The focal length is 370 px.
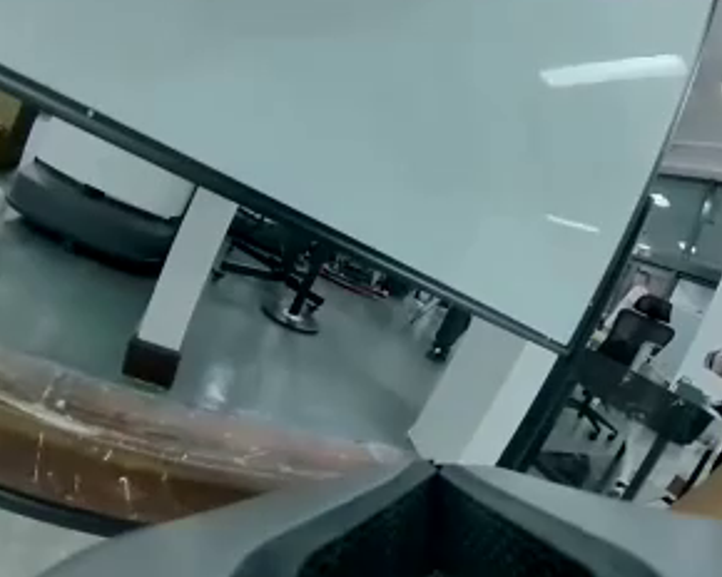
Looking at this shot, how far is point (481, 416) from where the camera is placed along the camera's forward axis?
0.955 meters

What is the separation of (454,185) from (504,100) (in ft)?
0.391

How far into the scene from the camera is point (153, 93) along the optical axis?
283 millimetres

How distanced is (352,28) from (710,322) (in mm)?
5358

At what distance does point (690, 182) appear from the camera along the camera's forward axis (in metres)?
4.154

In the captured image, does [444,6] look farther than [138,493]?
No

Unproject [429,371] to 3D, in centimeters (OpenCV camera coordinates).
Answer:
(36.1, 45.5, 198.3)

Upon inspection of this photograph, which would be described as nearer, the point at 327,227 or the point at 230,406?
the point at 327,227

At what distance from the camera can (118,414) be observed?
70.8cm

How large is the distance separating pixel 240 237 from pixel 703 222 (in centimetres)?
578.0

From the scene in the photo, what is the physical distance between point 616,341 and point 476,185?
2.853 meters

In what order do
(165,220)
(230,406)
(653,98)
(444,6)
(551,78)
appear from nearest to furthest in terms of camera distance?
(444,6) → (551,78) → (653,98) → (230,406) → (165,220)

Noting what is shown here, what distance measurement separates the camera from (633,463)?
51.76 inches

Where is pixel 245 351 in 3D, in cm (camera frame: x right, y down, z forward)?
(-39.9, 21.6, 129.2)

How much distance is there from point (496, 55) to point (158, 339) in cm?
86.4

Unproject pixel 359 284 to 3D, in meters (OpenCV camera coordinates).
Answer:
(-0.014, -0.033, 3.344)

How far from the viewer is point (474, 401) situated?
3.284 feet

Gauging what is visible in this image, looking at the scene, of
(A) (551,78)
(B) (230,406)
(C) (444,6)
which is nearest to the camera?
(C) (444,6)

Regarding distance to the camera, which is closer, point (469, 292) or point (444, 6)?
point (444, 6)

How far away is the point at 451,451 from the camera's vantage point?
100.4 centimetres

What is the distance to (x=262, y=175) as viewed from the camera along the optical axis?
333mm

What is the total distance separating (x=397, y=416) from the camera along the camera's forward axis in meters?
1.302

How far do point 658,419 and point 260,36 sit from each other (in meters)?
1.348
